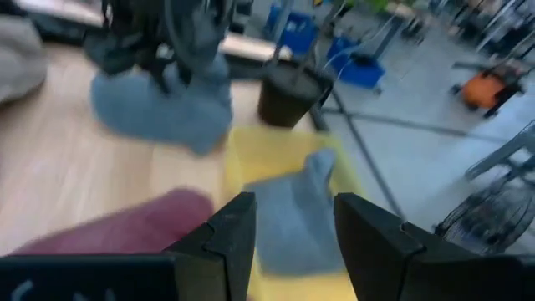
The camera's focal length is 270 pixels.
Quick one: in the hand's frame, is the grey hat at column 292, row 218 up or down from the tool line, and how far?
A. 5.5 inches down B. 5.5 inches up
A.
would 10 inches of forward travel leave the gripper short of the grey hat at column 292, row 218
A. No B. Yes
A.
